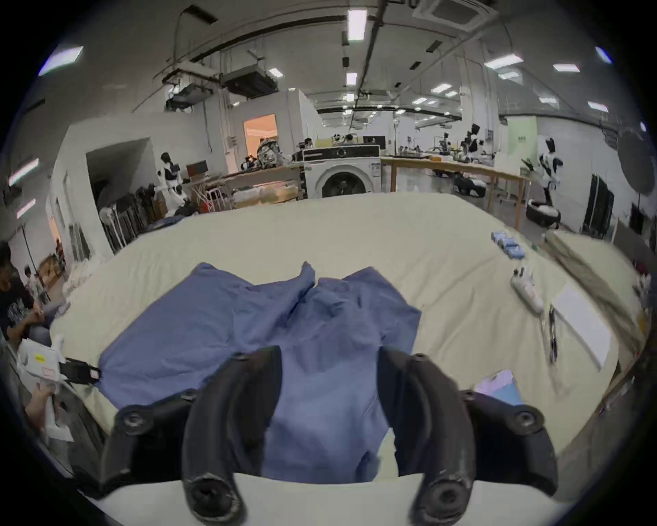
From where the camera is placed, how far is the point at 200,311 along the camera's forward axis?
34.1 cm

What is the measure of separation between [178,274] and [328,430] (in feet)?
1.873

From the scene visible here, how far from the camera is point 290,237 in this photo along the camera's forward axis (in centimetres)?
61.2

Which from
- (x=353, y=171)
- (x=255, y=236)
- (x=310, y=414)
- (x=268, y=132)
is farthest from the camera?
(x=268, y=132)

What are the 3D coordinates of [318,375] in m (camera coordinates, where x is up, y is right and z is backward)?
(-0.144, -0.013, -0.223)

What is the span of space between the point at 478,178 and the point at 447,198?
12.518ft

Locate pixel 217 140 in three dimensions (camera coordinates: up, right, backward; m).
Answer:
(3.811, -3.448, -4.639)

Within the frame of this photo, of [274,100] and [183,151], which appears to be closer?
[183,151]

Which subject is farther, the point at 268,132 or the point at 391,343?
the point at 268,132

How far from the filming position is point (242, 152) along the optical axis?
214.80 inches

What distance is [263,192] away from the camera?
201.1 centimetres

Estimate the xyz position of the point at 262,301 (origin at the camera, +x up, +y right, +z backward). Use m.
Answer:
(-0.071, -0.122, -0.342)

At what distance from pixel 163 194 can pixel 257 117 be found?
377.2cm

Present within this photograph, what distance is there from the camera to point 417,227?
0.590 metres

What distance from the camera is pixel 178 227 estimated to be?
91.0 centimetres

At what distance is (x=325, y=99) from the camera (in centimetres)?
624.0

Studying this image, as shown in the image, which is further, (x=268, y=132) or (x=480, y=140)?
(x=268, y=132)

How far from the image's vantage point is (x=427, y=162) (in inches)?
50.74

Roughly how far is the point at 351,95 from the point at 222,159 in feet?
18.841

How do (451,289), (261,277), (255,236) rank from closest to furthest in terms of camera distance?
1. (451,289)
2. (261,277)
3. (255,236)

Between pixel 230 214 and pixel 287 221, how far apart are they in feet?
1.501

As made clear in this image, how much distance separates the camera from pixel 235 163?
545.2cm

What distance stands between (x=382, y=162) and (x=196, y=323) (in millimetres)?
1532
